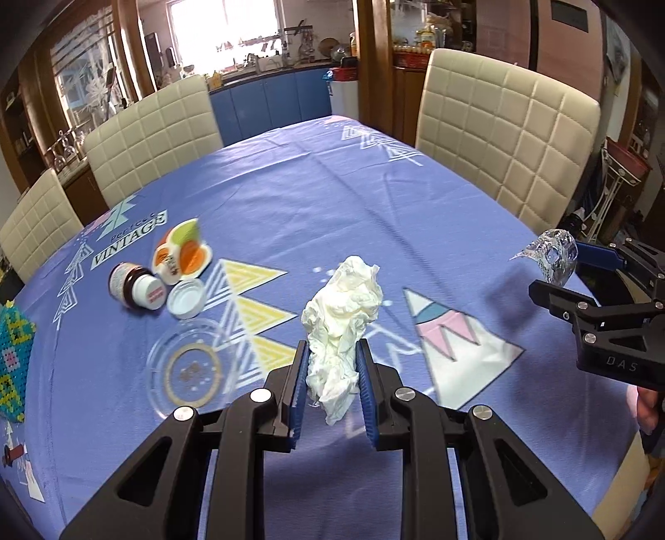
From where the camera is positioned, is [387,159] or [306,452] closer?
[306,452]

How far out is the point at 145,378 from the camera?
0.167m

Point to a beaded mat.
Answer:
[15,353]

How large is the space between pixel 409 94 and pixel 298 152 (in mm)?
1498

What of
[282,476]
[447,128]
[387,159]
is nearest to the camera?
[282,476]

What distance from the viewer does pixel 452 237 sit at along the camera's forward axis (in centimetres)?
23.4

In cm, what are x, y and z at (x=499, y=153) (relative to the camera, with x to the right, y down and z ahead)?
(32.0, -24.8, 36.6)

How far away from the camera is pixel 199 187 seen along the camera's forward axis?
355mm

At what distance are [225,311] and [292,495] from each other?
0.155 metres

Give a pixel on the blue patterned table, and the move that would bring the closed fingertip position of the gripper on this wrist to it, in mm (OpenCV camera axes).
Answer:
(316,200), offset (-18, -131, 158)

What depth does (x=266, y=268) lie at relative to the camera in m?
0.231

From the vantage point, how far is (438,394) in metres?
0.148

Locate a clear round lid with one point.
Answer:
(192, 372)

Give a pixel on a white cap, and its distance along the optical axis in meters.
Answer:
(186, 298), 0.208 meters

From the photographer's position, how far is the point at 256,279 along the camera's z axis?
224mm

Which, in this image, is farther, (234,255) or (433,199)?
(433,199)

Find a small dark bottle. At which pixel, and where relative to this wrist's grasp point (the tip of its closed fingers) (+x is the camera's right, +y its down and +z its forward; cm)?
(134, 285), offset (-18.5, -3.2, 5.6)

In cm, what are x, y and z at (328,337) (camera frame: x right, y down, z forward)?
(-0.2, 2.4, 11.0)

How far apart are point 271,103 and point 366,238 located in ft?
9.735

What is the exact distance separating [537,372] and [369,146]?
39.1cm

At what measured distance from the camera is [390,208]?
26.8 centimetres

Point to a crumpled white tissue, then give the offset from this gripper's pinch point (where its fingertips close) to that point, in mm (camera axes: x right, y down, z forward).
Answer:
(343,316), offset (5, -20, -17)

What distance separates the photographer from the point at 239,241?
0.845ft
